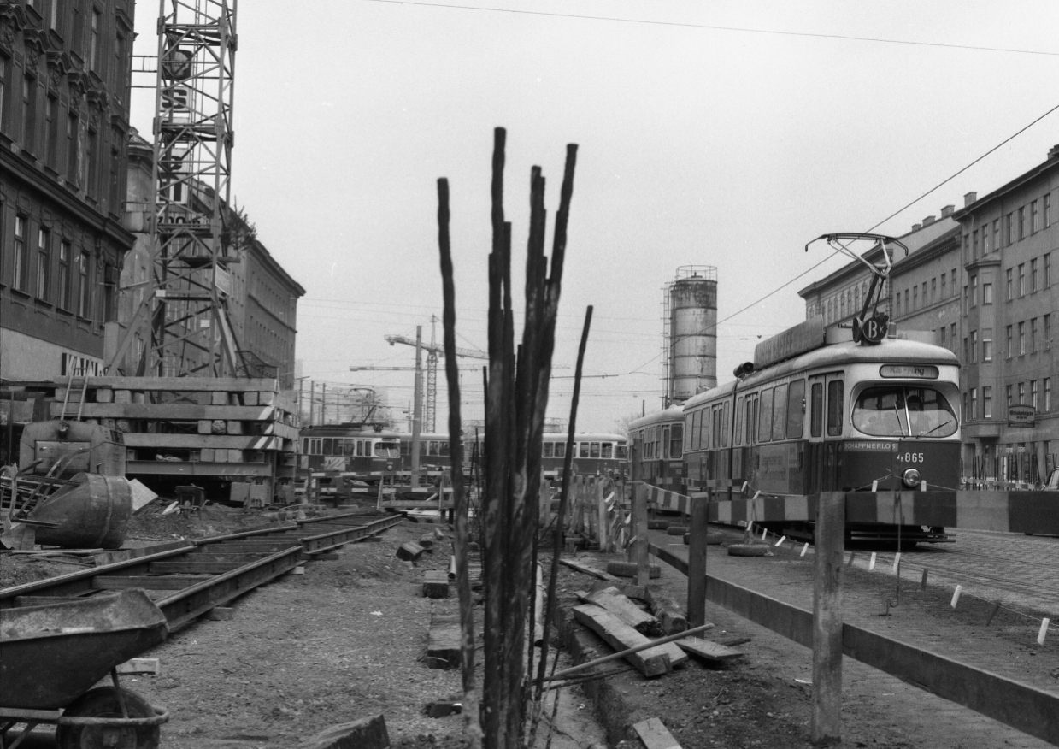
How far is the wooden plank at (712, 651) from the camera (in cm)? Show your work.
Opposite edges: (675, 641), (734, 660)
True size ≈ 35.3 cm
Size in pixels = sqrt((734 - 675)^2 + (660 - 641)^2) = 62 px
Focal length ≈ 1280 px
Depth = focal length * true size / size in pixels = 1280 * 35.3 / 62 = 728.8 cm
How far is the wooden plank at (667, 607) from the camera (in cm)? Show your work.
Opposite edges: (651, 585), (679, 632)
True size ≈ 36.3 cm
Size in pixels = sqrt((679 - 651)^2 + (632 - 585)^2) = 55 px
Depth = focal length * true size / size in pixels = 1280 * 36.3 / 55 = 844.8 cm
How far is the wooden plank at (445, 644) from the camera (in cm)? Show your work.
Opposite edges: (444, 613), (444, 668)
True size ≈ 35.6 cm
Size in pixels = 668 - 613 = 55 px
Depth = focal length * true size / size in pixels = 1280 * 35.6 / 55 = 828.5 cm
